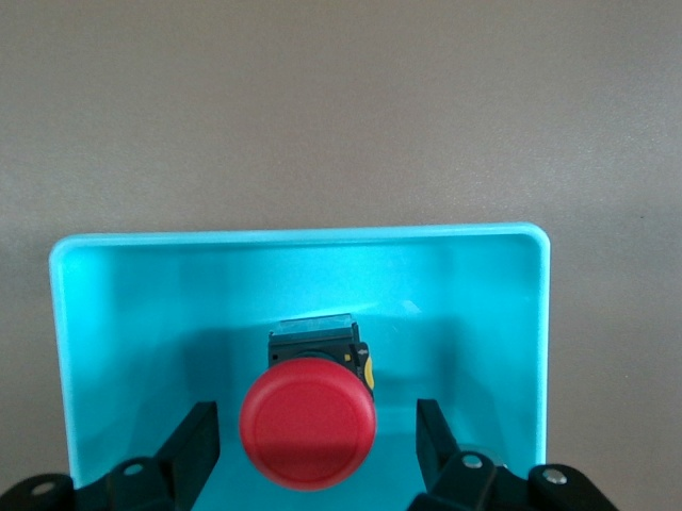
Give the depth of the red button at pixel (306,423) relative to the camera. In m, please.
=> Its depth is about 0.114 meters.
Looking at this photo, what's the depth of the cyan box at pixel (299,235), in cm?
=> Roughly 11.9 centimeters from the viewpoint.
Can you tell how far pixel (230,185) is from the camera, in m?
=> The camera is 0.183 meters from pixel (230,185).
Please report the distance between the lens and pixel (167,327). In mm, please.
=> Estimated at 179 millimeters.
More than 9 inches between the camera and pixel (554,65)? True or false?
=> false
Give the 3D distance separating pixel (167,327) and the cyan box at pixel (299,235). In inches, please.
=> Looks like 3.8 inches.
